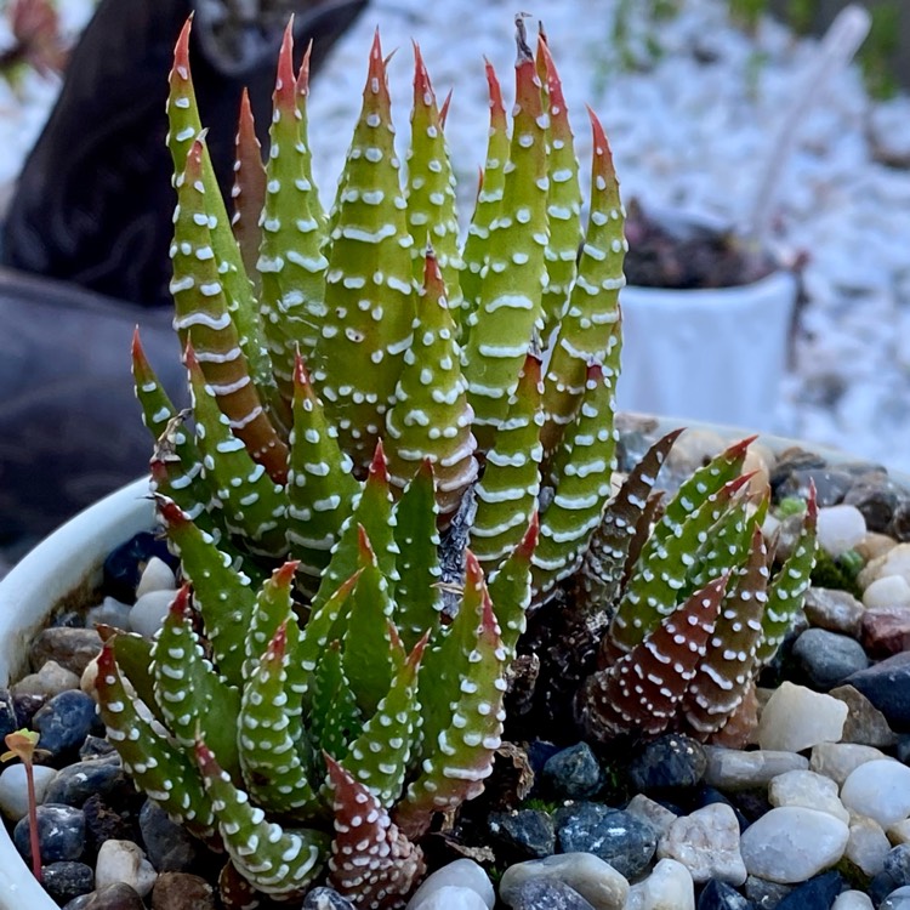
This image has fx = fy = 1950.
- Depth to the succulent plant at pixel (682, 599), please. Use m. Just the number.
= 0.330
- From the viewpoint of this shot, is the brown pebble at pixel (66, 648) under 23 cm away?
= no
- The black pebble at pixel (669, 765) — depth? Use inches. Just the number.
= 12.8
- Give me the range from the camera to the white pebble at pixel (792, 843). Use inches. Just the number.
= 12.4
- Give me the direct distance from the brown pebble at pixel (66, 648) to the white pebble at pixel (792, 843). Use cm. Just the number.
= 13.3
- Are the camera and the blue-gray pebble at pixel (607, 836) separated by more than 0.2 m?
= yes
